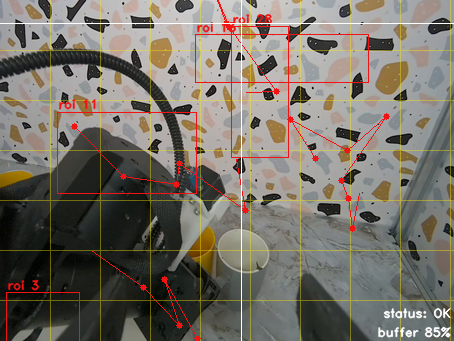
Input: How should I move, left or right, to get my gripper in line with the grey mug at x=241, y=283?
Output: Right, that's it.
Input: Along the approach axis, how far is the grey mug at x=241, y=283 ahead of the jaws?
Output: 185 millimeters.
